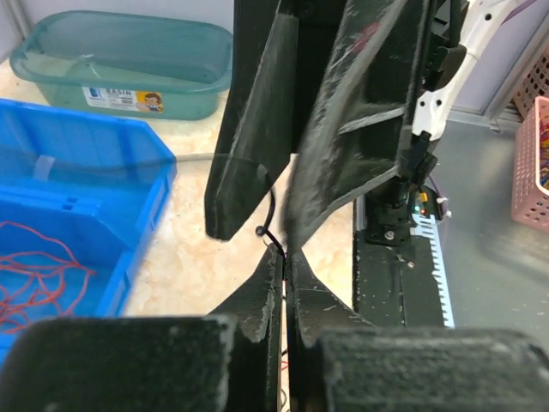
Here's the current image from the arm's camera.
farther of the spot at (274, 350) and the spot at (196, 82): the spot at (196, 82)
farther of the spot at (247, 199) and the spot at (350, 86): the spot at (247, 199)
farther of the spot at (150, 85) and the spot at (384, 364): the spot at (150, 85)
